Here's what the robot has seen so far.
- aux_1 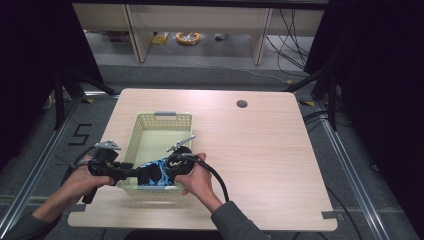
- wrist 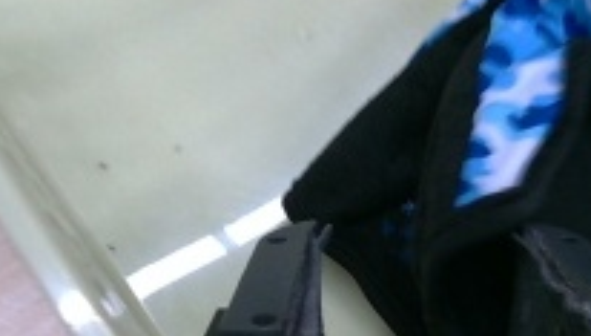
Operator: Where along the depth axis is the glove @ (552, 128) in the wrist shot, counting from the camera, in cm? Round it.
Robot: 12
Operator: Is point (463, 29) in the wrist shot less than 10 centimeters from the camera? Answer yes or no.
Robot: No
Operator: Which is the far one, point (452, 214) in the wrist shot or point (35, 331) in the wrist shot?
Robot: point (35, 331) in the wrist shot
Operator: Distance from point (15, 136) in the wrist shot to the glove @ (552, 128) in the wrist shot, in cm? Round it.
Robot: 15
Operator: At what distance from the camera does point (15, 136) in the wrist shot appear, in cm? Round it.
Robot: 19
